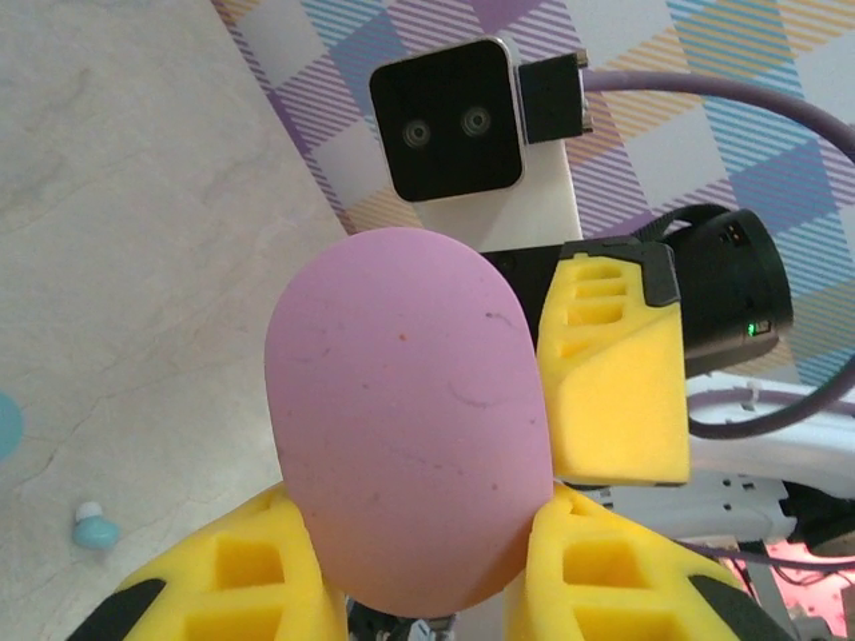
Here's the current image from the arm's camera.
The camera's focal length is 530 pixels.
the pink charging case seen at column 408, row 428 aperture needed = 4 centimeters
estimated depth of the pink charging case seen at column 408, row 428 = 7 centimeters
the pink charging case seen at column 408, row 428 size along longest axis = 6 centimeters
